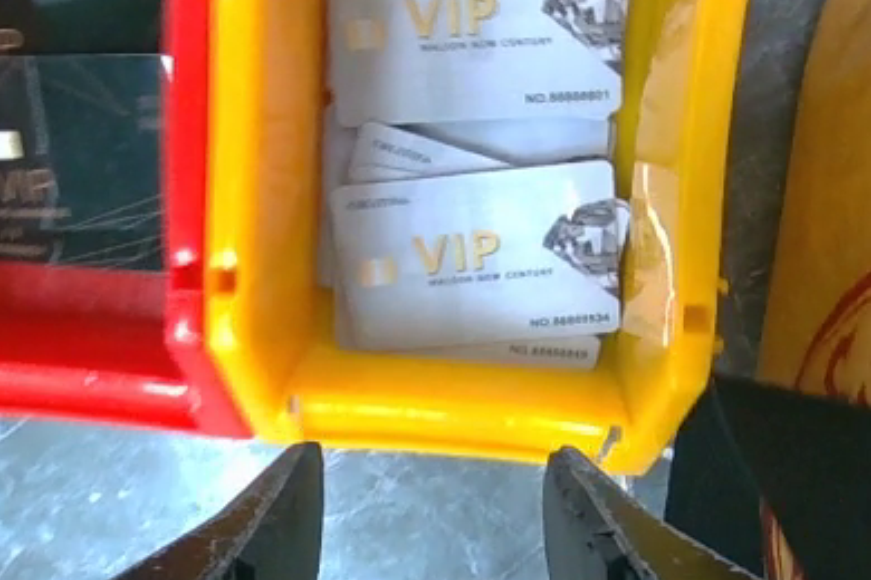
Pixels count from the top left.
real length of the card at (x=458, y=259) (inches) ... 3.5
width of the card at (x=458, y=259) (inches) ... 2.0
